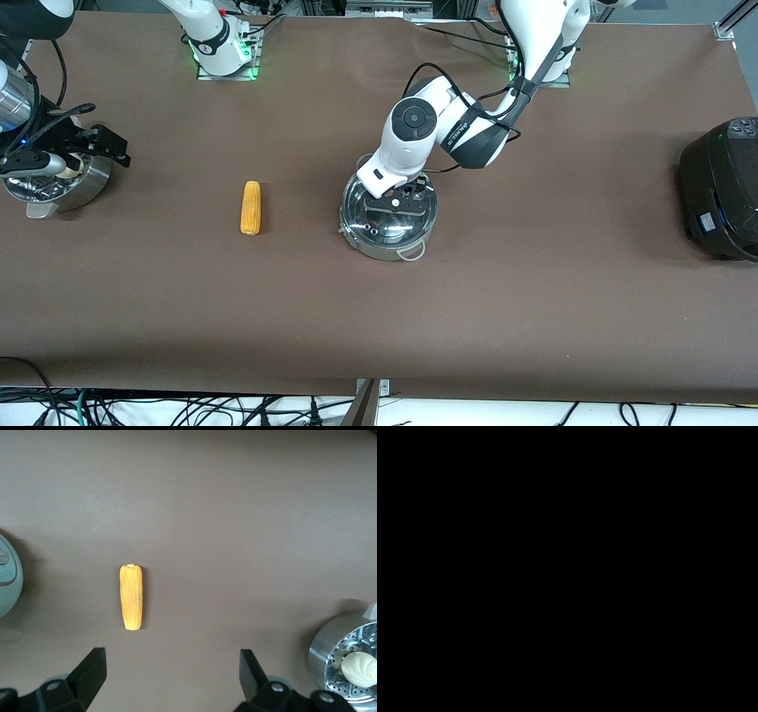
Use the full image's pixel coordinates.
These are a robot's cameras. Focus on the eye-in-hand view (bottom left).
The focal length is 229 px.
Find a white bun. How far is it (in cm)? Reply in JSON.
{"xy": [360, 667], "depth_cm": 51.0}
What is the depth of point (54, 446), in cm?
52.8
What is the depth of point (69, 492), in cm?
53.8
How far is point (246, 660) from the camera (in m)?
0.131
